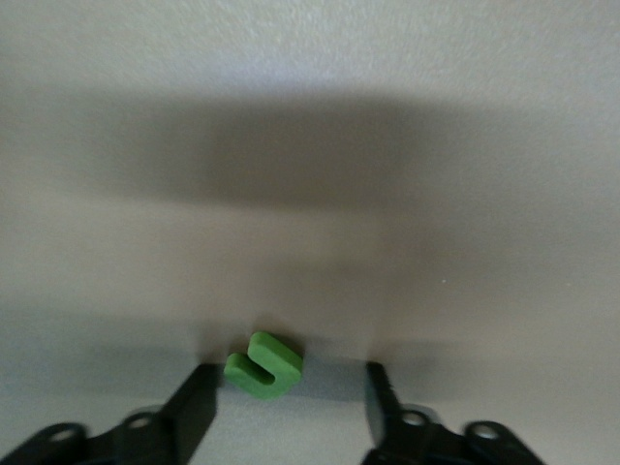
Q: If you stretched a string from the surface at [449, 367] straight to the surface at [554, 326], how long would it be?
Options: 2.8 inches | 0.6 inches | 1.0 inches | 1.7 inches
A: 1.7 inches
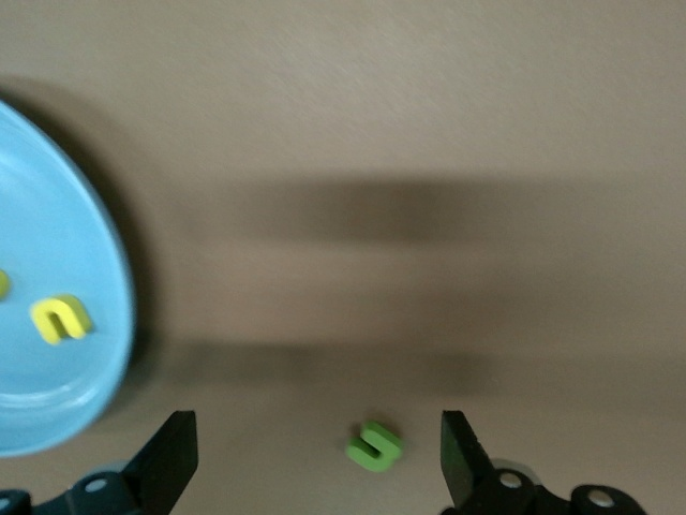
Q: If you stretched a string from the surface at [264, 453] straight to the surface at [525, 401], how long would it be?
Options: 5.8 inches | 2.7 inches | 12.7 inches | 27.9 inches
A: 5.8 inches
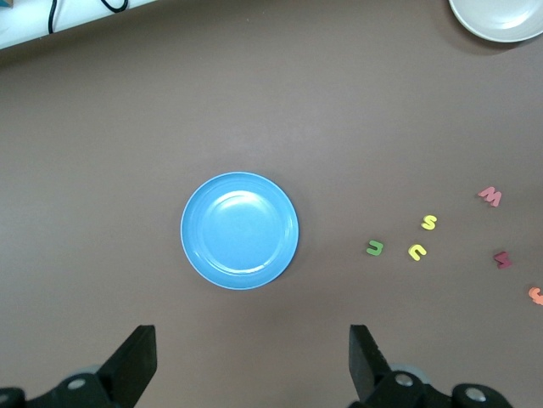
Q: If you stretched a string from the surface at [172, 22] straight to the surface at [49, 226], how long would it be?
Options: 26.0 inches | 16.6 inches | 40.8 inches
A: 16.6 inches
